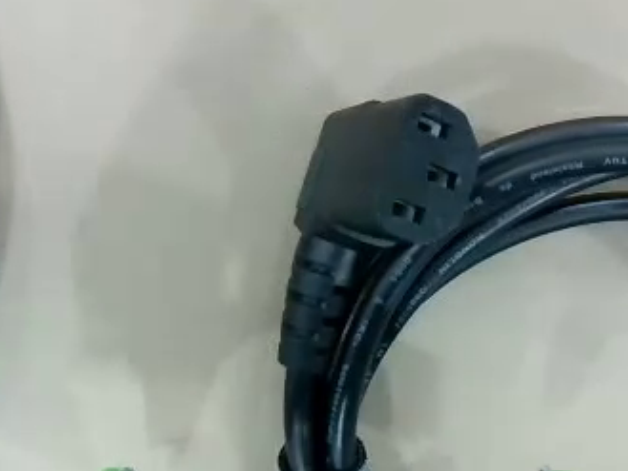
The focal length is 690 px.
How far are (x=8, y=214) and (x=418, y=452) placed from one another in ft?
0.365

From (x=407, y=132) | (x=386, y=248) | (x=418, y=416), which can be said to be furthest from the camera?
(x=418, y=416)

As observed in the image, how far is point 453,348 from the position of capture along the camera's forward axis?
0.156m

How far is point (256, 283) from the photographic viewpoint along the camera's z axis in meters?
0.149

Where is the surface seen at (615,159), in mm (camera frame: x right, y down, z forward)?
(60, -16, 129)

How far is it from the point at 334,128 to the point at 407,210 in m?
0.028

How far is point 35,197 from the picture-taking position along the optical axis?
5.52 inches

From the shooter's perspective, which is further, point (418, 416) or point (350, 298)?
point (418, 416)

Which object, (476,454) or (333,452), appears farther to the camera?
(476,454)

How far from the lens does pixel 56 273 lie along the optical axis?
0.145m

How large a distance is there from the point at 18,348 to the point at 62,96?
58 millimetres

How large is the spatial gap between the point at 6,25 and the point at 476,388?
0.134 meters

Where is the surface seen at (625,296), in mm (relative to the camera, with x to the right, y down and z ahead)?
(76, 13, 157)

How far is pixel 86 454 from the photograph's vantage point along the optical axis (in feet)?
0.511

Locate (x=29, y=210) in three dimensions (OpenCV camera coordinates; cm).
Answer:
(-6.1, -0.6, 14.1)

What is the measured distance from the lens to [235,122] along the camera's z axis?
0.140 meters

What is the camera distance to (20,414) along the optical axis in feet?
0.499

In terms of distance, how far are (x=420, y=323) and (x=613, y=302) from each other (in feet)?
0.160

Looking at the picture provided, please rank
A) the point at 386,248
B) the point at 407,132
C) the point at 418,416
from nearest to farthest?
the point at 407,132
the point at 386,248
the point at 418,416

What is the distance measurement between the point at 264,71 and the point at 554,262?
7.7 cm

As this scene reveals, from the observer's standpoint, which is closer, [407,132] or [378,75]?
[407,132]

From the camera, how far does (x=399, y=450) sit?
0.531 ft

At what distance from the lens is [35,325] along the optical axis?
5.78 inches
